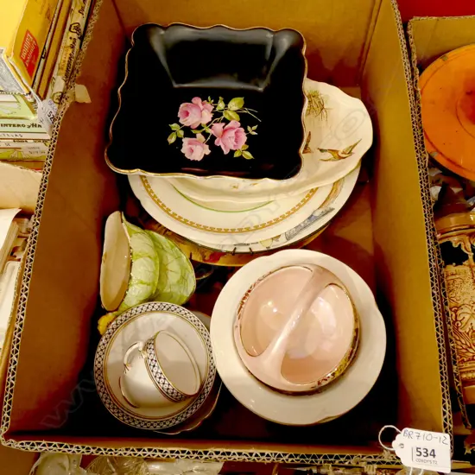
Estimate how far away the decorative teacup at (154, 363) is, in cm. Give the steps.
Endpoints: (119, 377), (202, 377)
Actual size ~ 7.9 cm
Size in the image = 202 - 119 = 83 px
Focal length ~ 510 px
Distance from the camera = focal length * actual size / size in the image = 510 * 7.9 / 83 = 48.5 cm
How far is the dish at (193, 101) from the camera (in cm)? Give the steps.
Endpoints: (116, 98), (304, 98)
Actual size ~ 21.8 cm
Size in the image = 304 - 116 = 188 px
Distance from the camera = focal length * actual size / size in the image = 510 * 21.8 / 188 = 59.1 cm
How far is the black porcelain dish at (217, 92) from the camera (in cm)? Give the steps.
Endpoints: (117, 102), (304, 102)
Actual size ~ 21.7 cm
Size in the image = 304 - 117 = 187 px
Distance from the camera = focal length * actual size / size in the image = 510 * 21.7 / 187 = 59.2 cm
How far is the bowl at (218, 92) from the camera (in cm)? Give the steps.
Endpoints: (117, 102), (305, 102)
Actual size ~ 21.8 cm
Size in the image = 305 - 117 = 188 px
Distance from the camera = focal length * actual size / size in the image = 510 * 21.8 / 188 = 59.1 cm
